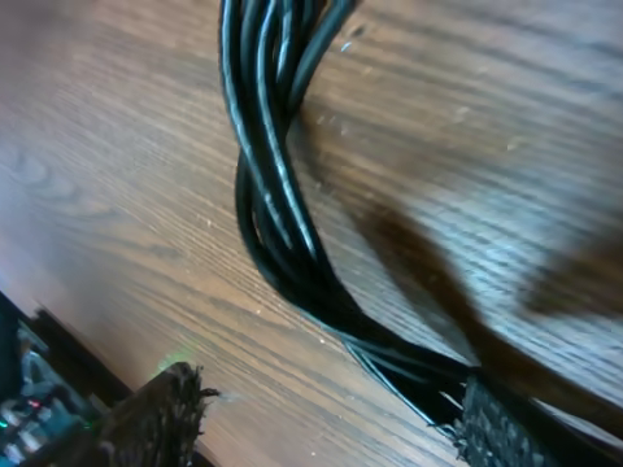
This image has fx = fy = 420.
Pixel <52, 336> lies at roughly 410 millimeters from the camera.
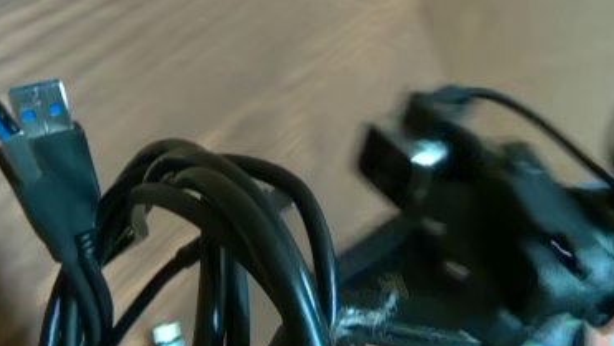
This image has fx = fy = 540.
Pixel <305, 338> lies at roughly 78 millimeters from the camera.
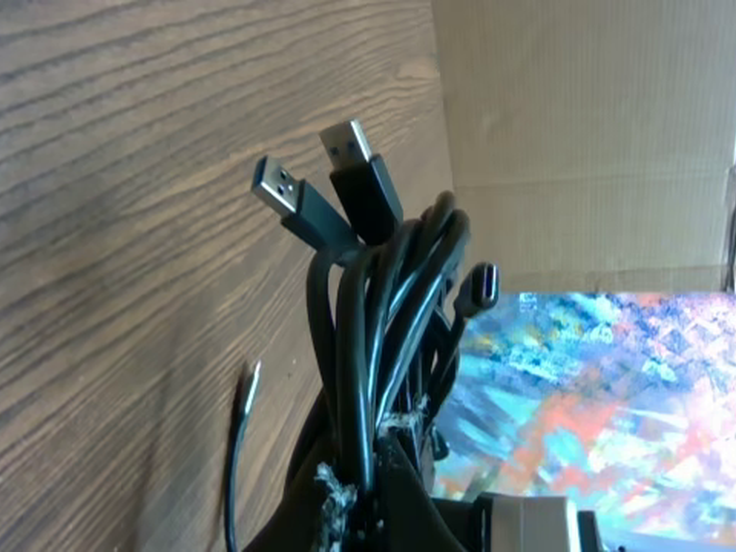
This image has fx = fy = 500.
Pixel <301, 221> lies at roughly 135 millimeters from the camera.
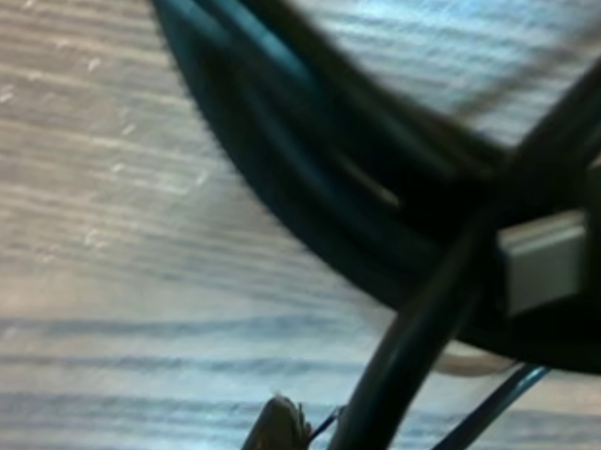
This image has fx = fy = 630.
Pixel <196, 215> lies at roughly 161 millimeters from the camera.
